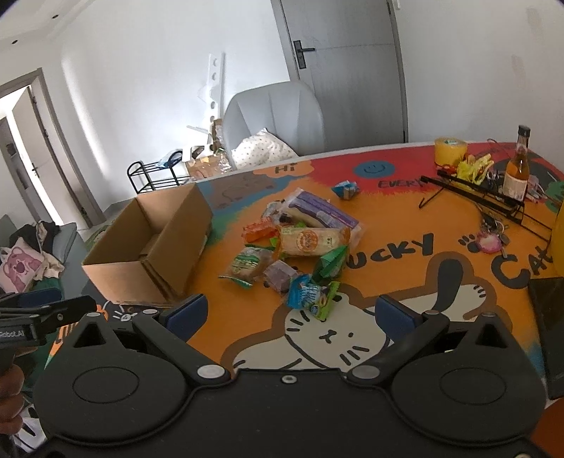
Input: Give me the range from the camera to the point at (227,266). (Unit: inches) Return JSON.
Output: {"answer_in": 16.3}
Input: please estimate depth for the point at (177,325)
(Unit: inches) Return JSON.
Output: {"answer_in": 4.0}
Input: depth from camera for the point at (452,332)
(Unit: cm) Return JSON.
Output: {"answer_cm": 7.1}
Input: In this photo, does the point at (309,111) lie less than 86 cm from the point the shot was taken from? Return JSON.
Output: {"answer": false}
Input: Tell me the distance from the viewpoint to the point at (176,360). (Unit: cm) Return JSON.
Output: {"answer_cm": 6.0}
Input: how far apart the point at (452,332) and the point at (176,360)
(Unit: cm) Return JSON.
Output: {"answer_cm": 8.7}
